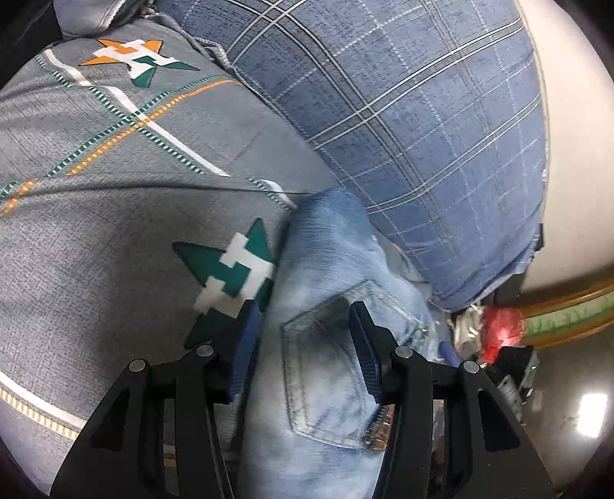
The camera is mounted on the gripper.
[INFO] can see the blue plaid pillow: Yes
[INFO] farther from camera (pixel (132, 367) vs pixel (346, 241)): Pixel (346, 241)
